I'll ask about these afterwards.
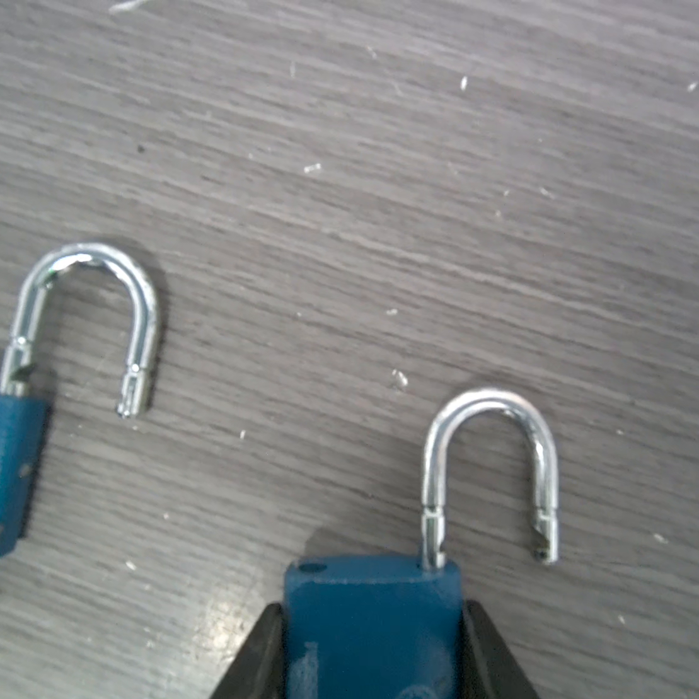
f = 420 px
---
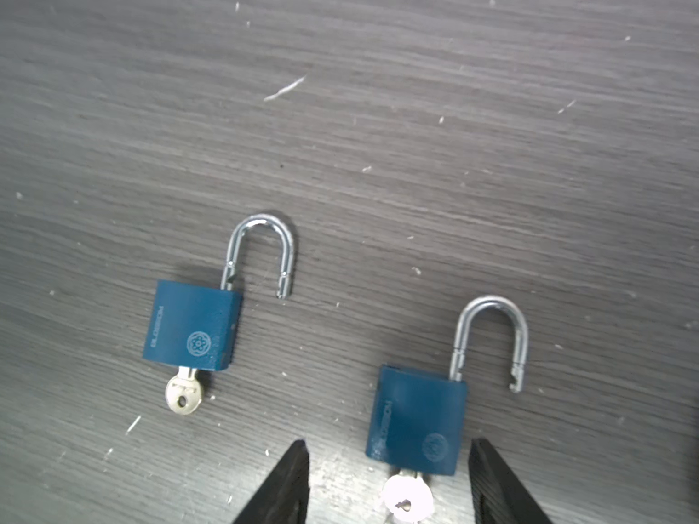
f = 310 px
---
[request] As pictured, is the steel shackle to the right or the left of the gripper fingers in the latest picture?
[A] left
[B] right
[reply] [B] right
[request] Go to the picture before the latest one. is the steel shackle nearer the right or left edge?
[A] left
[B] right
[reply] [B] right
